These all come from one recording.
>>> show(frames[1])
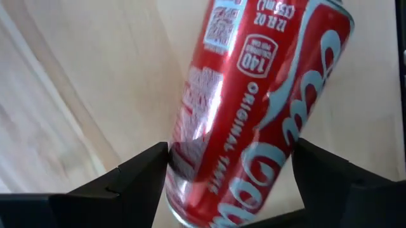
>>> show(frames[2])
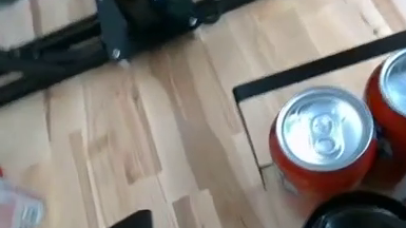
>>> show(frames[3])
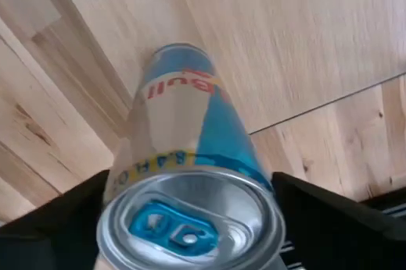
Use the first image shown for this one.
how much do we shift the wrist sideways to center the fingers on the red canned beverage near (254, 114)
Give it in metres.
Close to 0.009 meters right.
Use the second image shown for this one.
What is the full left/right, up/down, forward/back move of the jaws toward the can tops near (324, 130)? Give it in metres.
That's 0.040 meters right, 0.005 meters up and 0.096 meters forward.
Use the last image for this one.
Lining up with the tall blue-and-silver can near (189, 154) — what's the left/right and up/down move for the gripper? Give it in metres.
Shift 0.006 meters left and 0.027 meters up.
